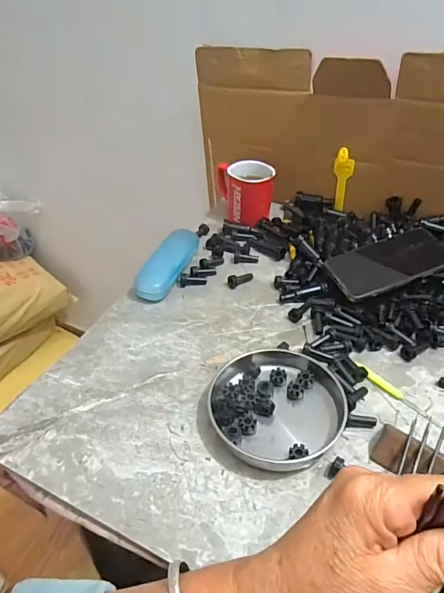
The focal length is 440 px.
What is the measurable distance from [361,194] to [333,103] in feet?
0.515

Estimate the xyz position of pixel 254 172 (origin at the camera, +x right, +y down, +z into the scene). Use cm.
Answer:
(5.3, -20.5, 73.1)

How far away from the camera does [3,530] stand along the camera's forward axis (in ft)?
3.855

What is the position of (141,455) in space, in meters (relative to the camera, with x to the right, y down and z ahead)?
(-0.081, 0.158, 0.439)

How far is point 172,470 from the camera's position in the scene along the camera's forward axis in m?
0.428

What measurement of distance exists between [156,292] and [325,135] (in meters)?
0.382

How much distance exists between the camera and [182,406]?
1.591 ft

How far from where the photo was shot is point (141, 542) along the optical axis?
378mm

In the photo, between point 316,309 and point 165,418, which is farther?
point 316,309

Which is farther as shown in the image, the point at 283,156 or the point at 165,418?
the point at 283,156

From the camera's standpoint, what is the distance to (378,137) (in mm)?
689

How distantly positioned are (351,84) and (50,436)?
2.042 feet

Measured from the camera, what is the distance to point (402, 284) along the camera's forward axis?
0.597m

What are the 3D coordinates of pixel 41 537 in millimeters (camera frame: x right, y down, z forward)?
(-458, 610, 1117)

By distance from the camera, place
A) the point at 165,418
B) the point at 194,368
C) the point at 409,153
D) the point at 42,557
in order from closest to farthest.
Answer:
the point at 165,418 → the point at 194,368 → the point at 409,153 → the point at 42,557

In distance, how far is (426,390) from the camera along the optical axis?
0.509m

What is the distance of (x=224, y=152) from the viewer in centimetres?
82.5

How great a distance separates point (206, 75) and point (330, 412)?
593 mm

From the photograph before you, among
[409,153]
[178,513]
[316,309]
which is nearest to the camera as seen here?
[178,513]

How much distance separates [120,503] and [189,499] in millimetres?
64

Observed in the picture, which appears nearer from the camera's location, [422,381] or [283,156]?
[422,381]

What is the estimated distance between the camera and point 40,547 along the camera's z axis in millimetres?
1100

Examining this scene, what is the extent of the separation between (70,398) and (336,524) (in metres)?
0.357
